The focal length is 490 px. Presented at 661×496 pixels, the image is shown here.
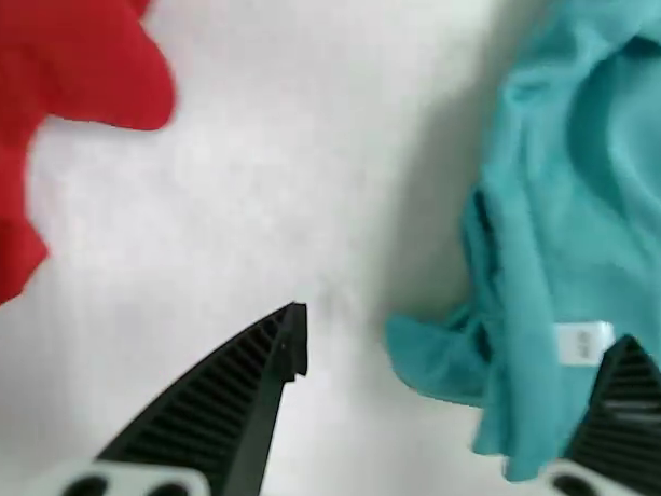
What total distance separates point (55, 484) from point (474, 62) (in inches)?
7.02

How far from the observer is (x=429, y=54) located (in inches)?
7.11

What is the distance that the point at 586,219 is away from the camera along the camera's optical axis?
7.47 inches

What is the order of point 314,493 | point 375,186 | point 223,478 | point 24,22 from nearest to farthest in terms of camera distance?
point 223,478, point 24,22, point 375,186, point 314,493

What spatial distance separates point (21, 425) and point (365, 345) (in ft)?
0.589

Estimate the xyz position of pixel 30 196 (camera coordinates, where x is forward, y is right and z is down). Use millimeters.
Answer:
(200, -122, -21)

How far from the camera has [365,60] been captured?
18.1 cm

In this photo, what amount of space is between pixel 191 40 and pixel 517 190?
5.14 inches

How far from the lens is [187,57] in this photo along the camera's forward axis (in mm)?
180

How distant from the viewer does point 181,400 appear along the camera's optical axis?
0.307ft

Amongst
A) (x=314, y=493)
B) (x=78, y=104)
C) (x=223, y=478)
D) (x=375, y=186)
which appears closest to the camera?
(x=223, y=478)

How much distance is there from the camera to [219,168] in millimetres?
196

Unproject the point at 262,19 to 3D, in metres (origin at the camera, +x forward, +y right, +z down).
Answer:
(0.176, -0.024, -0.082)

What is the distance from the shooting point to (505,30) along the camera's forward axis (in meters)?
0.178

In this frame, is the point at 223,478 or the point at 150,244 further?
the point at 150,244

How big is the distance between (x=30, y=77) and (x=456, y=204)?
0.516 feet

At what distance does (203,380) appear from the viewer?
3.92 inches

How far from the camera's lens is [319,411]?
24.6cm

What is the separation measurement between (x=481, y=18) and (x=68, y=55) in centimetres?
13.8

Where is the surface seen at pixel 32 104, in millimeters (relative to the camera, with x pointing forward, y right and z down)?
(155, -94, -46)

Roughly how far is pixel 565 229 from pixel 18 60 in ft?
0.635

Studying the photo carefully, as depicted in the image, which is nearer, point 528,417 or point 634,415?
point 634,415

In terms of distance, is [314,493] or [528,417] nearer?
[528,417]
